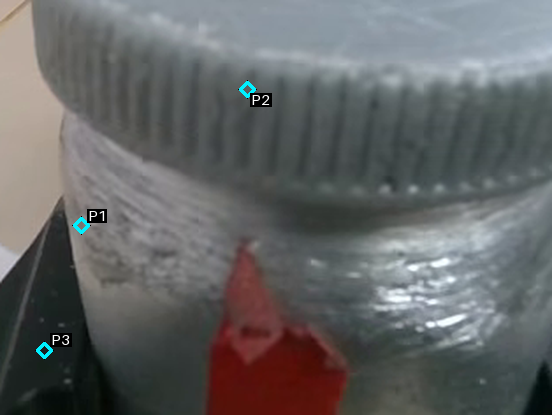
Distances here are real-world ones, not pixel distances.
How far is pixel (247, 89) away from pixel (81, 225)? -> 20 millimeters
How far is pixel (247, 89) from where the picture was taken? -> 50 millimeters
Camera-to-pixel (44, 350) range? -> 61 millimeters
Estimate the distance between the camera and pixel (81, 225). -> 59 millimeters
